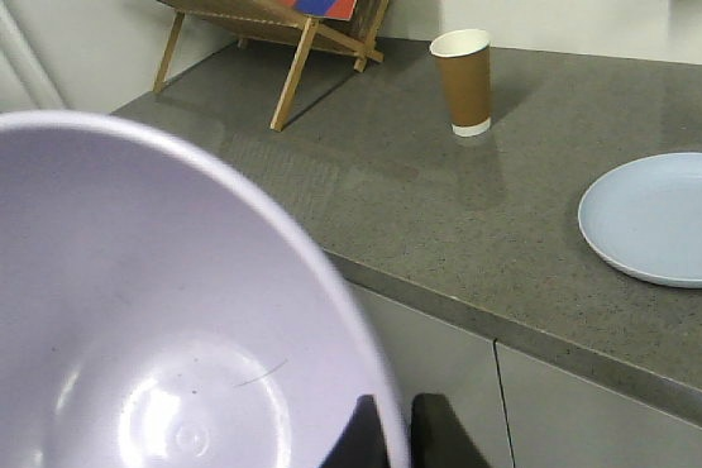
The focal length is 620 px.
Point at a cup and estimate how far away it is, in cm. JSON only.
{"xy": [459, 51], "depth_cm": 93.4}
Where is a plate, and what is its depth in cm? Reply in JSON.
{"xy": [696, 220], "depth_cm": 69.7}
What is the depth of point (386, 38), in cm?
133.0
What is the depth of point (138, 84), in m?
1.379
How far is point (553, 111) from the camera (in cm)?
95.5
